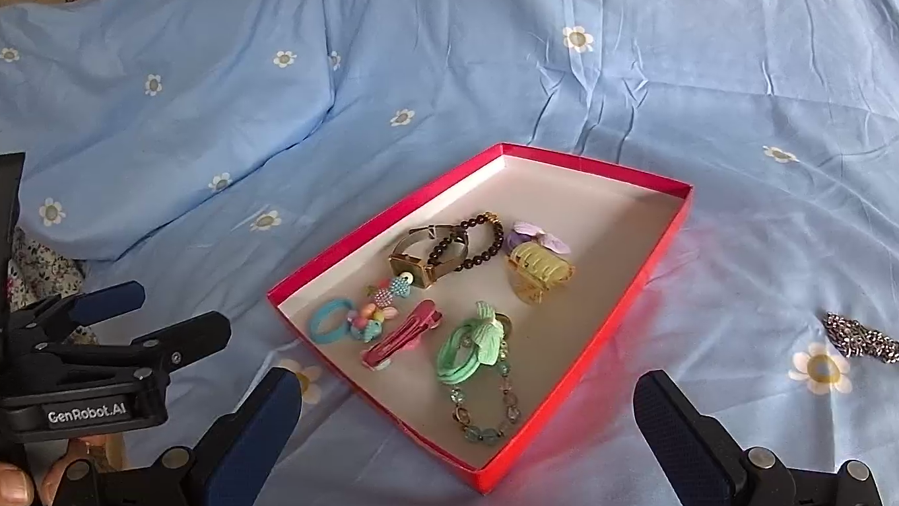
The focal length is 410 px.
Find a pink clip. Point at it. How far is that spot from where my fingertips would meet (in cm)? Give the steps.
Where the fingertips would meet: at (467, 366), depth ≈ 12.9 cm
Pink clip: at (424, 318), depth ≈ 25.0 cm
Forward = object depth - fingertip depth = 25.0 - 12.9 = 12.1 cm
Right of the fingertips ≈ -2.6 cm
Down from the fingertips ≈ 0.3 cm
Distance = √(forward² + right² + down²) = √(12.1² + (-2.6)² + 0.3²) = 12.4 cm
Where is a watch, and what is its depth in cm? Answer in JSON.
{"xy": [424, 273], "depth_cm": 28.9}
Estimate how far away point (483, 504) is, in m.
0.154
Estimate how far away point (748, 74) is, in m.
0.412
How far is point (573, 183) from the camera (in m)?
0.380
